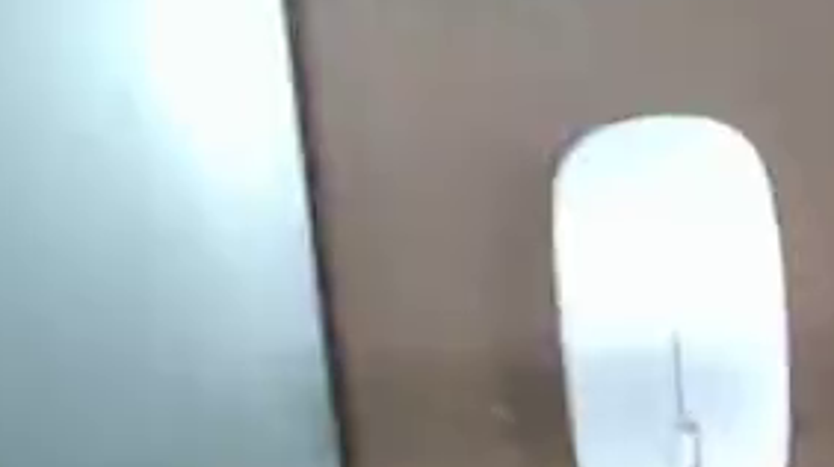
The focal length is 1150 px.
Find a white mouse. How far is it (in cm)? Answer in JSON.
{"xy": [672, 279], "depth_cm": 29.9}
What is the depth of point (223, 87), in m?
0.30
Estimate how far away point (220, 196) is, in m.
0.30
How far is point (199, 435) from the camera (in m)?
0.31
